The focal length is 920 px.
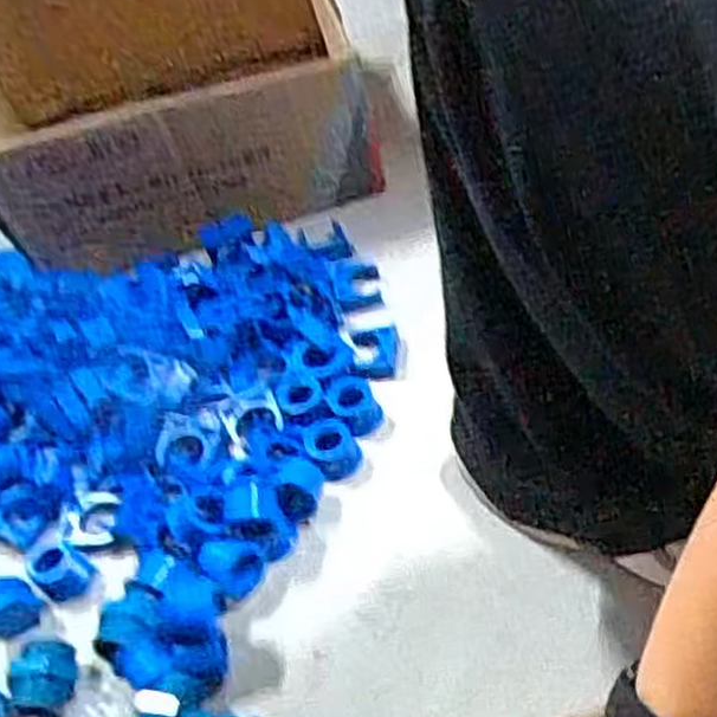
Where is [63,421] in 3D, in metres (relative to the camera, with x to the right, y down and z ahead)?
(-0.198, 0.051, 0.700)

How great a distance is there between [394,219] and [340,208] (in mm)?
45

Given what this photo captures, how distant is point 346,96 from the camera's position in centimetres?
78.0

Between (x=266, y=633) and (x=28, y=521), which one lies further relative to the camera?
(x=28, y=521)

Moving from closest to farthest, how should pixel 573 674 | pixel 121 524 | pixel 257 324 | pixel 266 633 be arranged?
pixel 573 674 → pixel 266 633 → pixel 121 524 → pixel 257 324

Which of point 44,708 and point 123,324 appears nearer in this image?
point 44,708

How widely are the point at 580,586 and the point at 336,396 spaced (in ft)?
0.721

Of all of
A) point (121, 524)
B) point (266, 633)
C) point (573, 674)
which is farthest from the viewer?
point (121, 524)

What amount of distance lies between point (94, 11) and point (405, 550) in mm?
557

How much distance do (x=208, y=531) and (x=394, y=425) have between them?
5.97 inches

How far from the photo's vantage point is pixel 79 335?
735 millimetres

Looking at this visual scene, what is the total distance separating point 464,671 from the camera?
0.560 m

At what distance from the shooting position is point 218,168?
0.797 meters

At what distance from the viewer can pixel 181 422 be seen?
67.6cm

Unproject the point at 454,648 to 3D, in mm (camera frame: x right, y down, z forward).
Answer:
(60, 186, 570)

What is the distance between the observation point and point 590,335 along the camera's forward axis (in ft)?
1.310

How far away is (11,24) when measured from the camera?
89.7cm

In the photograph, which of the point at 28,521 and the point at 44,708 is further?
the point at 28,521

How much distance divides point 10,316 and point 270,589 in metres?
0.304

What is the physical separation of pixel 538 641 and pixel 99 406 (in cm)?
33.5

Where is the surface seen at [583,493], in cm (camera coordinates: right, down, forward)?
(10.7, 6.4, 42.8)

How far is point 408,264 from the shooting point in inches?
30.81

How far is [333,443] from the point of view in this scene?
25.92 inches
